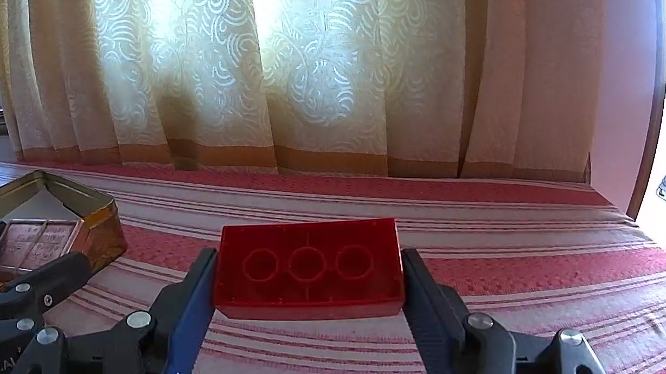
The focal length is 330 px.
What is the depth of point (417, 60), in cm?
39.3
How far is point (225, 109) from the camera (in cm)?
42.6
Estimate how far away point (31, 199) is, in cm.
31.8
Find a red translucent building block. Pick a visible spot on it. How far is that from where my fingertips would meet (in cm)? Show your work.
Where the fingertips would meet: pixel (309, 259), depth: about 12.9 cm
Red translucent building block: pixel (313, 269), depth: about 10.6 cm
Ahead = object depth - fingertip depth = 10.6 - 12.9 = -2.3 cm
Right of the fingertips: about 0.1 cm
Down from the fingertips: about -0.3 cm
Distance = sqrt(ahead^2 + right^2 + down^2) = sqrt((-2.3)^2 + 0.1^2 + (-0.3)^2) = 2.3 cm
